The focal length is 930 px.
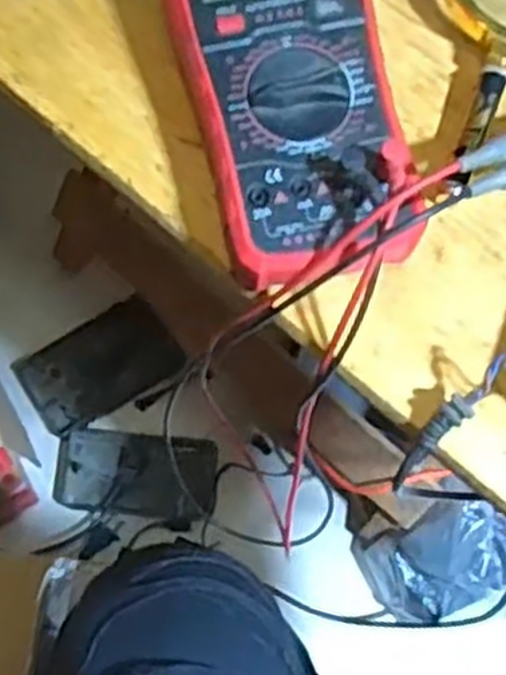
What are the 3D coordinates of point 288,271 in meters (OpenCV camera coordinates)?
(0.015, -0.028, 0.401)

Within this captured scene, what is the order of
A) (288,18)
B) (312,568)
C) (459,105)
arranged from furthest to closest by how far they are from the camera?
(312,568)
(459,105)
(288,18)

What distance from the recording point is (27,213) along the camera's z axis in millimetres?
1025

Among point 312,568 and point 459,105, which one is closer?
point 459,105

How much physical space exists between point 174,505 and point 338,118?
57.3 centimetres

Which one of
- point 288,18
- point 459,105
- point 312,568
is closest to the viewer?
point 288,18

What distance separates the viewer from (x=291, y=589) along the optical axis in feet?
3.04

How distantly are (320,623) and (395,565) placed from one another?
0.10 meters

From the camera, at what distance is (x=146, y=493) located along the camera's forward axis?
92.4cm

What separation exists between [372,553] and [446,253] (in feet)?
1.72

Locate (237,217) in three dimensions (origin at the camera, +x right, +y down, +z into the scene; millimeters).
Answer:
(-7, -51, 402)

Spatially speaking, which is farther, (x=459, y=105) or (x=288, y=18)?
(x=459, y=105)

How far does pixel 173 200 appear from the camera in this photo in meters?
0.45

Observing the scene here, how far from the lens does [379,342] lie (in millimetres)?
423

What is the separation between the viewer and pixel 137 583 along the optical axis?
0.46 meters

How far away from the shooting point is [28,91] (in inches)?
18.37

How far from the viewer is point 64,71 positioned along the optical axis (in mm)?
471

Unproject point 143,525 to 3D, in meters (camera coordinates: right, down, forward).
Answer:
(-0.109, 0.189, 0.915)

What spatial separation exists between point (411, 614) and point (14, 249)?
572 millimetres

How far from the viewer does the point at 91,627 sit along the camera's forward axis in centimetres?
46.0

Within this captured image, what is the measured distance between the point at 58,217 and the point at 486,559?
1.794 ft

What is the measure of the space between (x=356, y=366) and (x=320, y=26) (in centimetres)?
15.3
